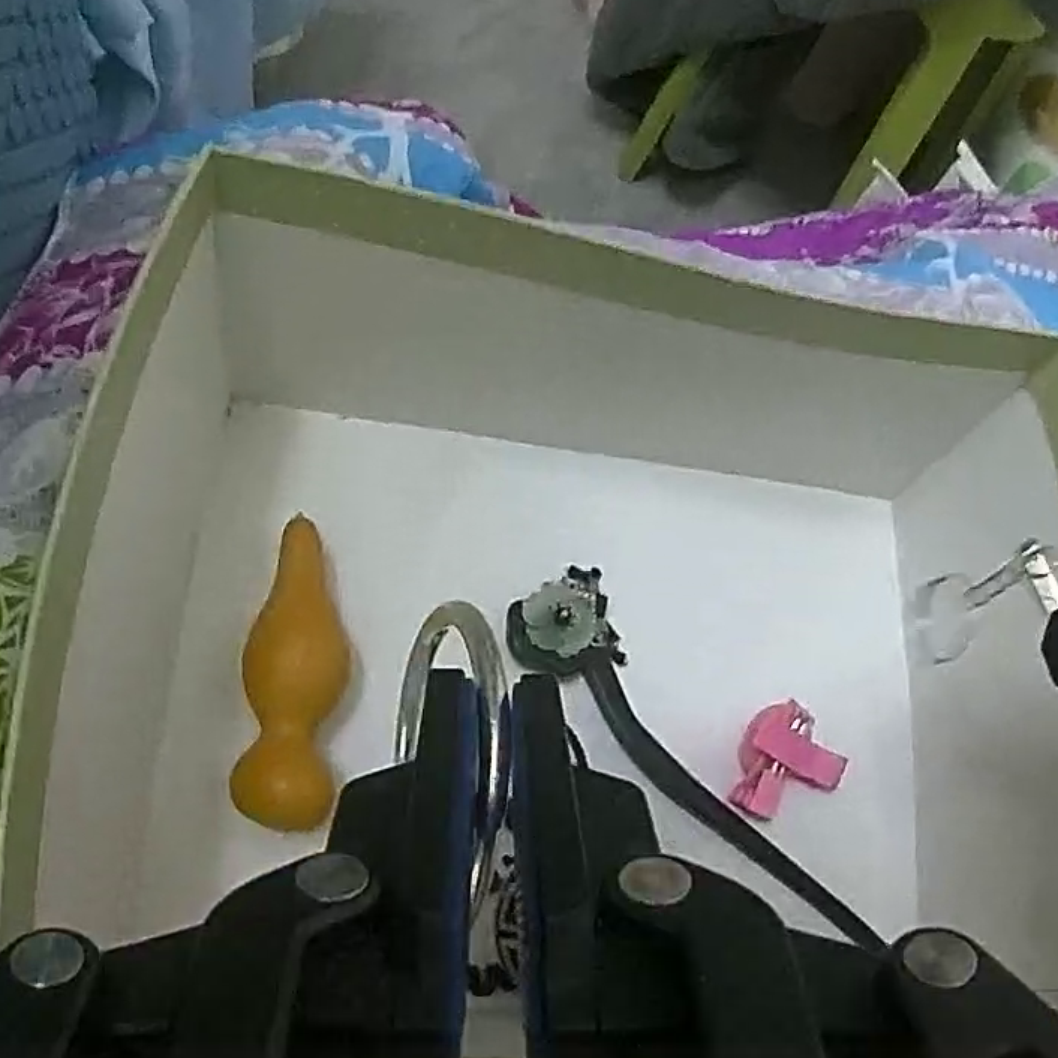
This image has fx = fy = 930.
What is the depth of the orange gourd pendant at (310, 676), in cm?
24.7
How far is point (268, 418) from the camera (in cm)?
28.8
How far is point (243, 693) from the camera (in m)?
0.25
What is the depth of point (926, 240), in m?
0.42
